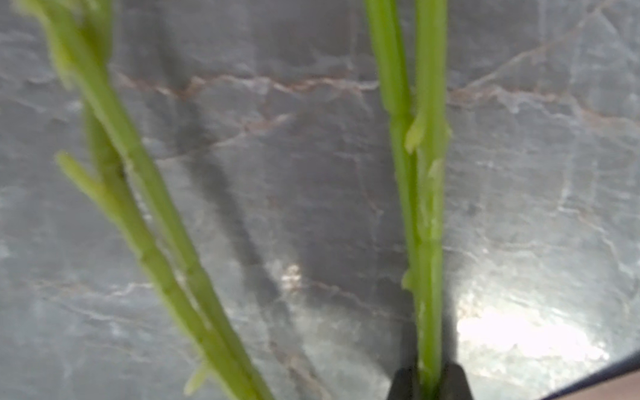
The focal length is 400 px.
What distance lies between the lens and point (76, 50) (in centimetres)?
7.7

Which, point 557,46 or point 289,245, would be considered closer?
point 557,46

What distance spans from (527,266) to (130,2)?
0.293 feet

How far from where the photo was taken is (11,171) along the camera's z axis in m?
0.094

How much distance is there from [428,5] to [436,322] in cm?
6.4

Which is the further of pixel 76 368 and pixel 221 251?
pixel 76 368

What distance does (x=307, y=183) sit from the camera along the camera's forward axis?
84 millimetres

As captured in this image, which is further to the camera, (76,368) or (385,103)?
(76,368)

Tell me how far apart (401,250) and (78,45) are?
0.067 meters

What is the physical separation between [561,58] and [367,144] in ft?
0.128

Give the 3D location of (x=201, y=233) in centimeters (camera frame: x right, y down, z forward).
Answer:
(-2.3, 0.6, 9.3)

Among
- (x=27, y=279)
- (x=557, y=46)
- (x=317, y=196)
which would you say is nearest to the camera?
(x=557, y=46)

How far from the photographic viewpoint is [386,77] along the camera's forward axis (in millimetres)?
70

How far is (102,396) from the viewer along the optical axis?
119 mm

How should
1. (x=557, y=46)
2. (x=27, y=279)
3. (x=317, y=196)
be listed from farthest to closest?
(x=27, y=279)
(x=317, y=196)
(x=557, y=46)

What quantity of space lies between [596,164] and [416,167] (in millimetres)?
37

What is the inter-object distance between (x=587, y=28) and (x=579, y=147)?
2.2cm

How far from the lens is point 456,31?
0.066 m

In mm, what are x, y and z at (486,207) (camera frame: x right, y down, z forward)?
(35, 2, 79)

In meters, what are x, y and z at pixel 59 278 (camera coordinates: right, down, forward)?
(-0.053, 0.015, 0.104)

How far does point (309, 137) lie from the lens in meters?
0.080

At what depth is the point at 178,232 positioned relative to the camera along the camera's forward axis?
0.302 feet

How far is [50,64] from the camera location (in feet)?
0.272
